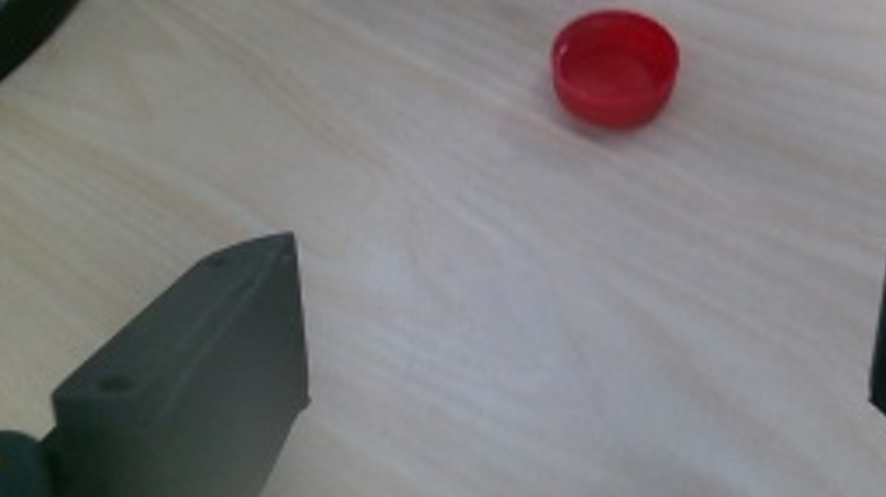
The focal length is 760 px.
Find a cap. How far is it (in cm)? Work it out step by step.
Position in the image: (618, 68)
Edge pixels: (555, 71), (677, 71)
Apparent size = 677 - 555 = 122 px
Physical size ≈ 3.2 cm
Distance from the camera = focal length × physical size / apparent size = 760 × 3.2 / 122 = 19.9 cm
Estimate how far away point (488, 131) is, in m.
0.199
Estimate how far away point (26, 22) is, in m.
0.218
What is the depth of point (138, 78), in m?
0.215
